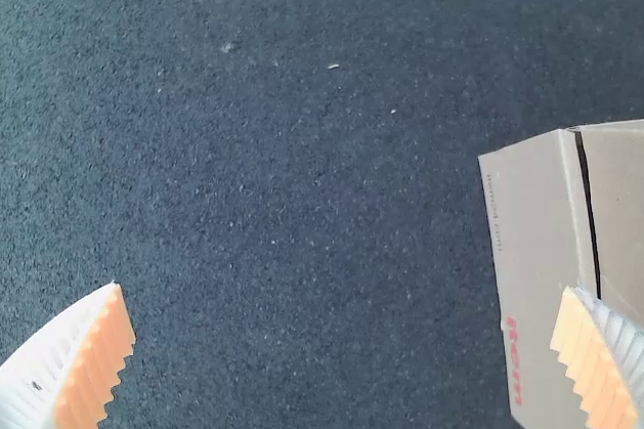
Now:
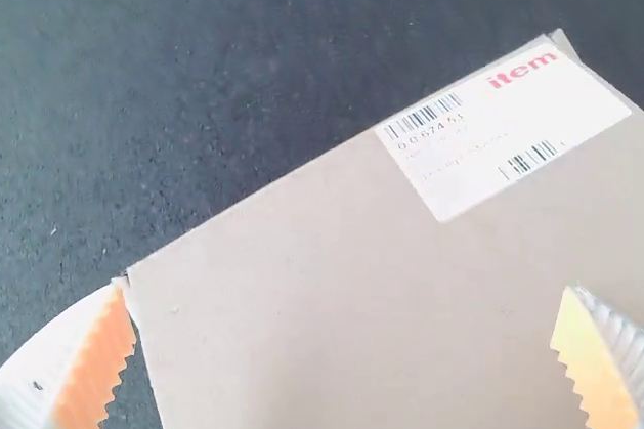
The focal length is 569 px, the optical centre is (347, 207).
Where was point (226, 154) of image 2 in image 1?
[548, 79]
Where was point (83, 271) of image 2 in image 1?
[357, 123]
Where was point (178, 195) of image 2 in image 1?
[495, 93]
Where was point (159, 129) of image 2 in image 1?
[492, 25]
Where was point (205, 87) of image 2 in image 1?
[542, 13]
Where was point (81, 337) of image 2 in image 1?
on the gripper
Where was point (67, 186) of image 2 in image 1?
[369, 28]
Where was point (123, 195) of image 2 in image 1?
[437, 66]
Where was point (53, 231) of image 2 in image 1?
[333, 66]
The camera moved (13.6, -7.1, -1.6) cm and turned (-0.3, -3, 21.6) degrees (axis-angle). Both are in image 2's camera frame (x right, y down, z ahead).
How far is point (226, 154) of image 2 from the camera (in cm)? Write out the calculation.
Match in image 1: (548, 79)
Lens distortion: too large to triangulate
Estimated depth ≈ 26.0 cm
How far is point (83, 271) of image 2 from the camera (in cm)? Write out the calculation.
Match in image 1: (357, 123)
Lens distortion: too large to triangulate
Estimated depth ≈ 25.6 cm
